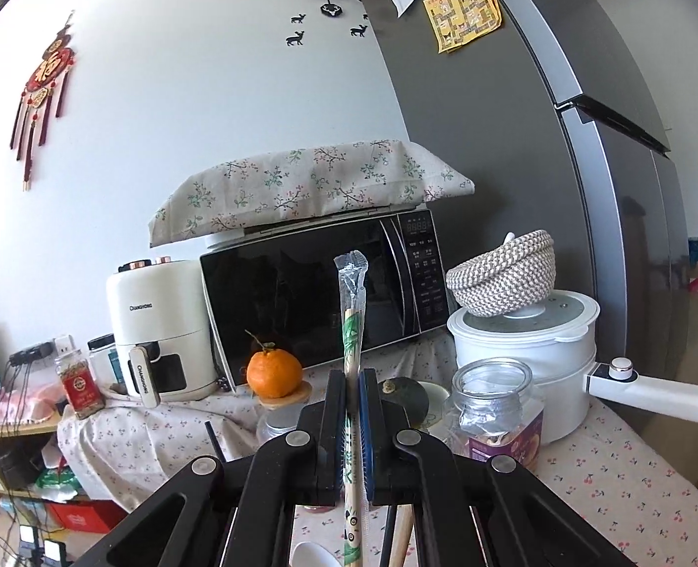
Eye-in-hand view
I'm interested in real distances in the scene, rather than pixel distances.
Let me check the distance from the spot at pixel x=484, y=320 to the spot at pixel x=106, y=202.
Answer:
101.8 cm
From this vantage point, how far off is the spot at pixel x=330, y=155?
Answer:
50.8 cm
Would you say the spot at pixel x=378, y=91 sits under 160 cm away from the camera? Reply YES or NO.
Answer:
YES
Depth to the spot at pixel x=337, y=253, please.
Answer:
53.7 cm
How far away from the viewer does the spot at pixel x=484, y=320 sit?
Answer:
40.0 cm
What's the camera's distance to the spot at pixel x=106, y=202?
Answer:
68.8 cm
